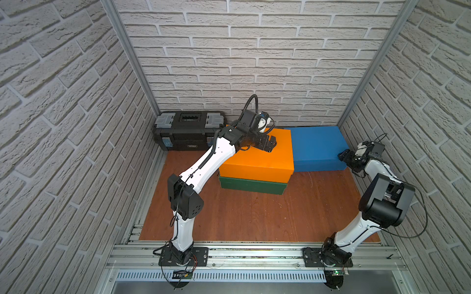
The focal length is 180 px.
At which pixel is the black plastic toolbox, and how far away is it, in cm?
(172, 130), 99.0 cm
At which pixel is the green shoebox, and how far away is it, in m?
(228, 183), 0.896 m
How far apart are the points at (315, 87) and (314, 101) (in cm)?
10.2
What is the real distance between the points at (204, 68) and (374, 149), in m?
0.88
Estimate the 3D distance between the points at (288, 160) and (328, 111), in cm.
58.6
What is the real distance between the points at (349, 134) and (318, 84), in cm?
38.8
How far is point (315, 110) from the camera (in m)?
1.14
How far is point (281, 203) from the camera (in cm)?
91.3
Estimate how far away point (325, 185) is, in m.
0.98
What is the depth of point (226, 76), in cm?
96.4
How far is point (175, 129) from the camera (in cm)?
98.7
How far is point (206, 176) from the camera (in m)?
0.51
